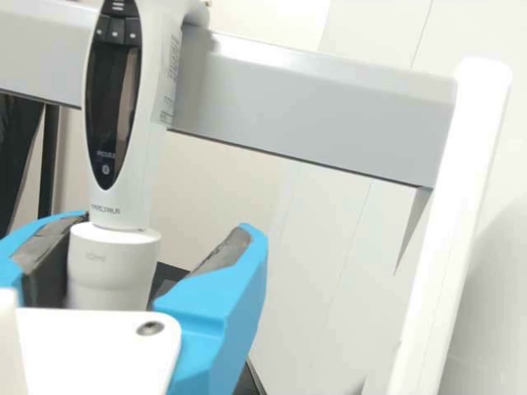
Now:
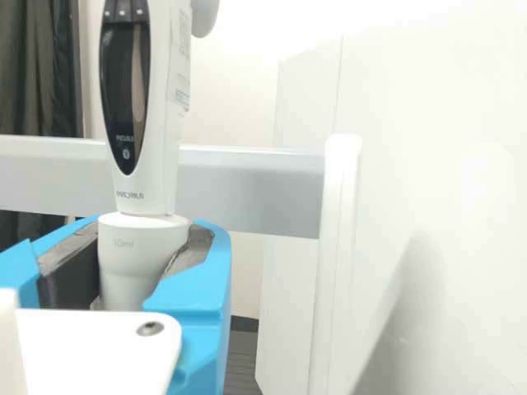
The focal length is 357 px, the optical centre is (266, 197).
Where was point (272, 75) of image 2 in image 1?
[290, 27]
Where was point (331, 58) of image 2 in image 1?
out of view
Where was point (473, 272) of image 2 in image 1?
out of view
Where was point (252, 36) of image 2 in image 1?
out of view
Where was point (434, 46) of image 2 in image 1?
out of view
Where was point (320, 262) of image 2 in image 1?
[434, 218]
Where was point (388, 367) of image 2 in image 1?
hidden
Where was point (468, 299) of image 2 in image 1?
out of view
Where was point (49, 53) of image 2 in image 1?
out of view
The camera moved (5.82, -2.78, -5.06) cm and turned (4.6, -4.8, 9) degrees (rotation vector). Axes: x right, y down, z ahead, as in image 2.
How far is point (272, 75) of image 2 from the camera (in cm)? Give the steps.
Same point in image 1: (290, 27)
Lens distortion: small
Corrected for the turn = (290, 27) rotated by (-4.6, 4.8, -9) degrees = (295, 56)
Disparity in x = 295 - 272 = 23 px
Pixels from centre = 295 - 266 = 29 px
Depth = (focal length × move right - pixels from centre × move ahead) / disparity = (357 × 5.82 - 29 × (-5.06)) / 23 = (2077.74 - (-146.74)) / 23 = 2224.48 / 23 = 96.7 cm
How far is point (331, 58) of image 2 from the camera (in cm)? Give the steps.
Same point in image 1: out of view, so can't triangulate
Depth ≈ 33.6 cm
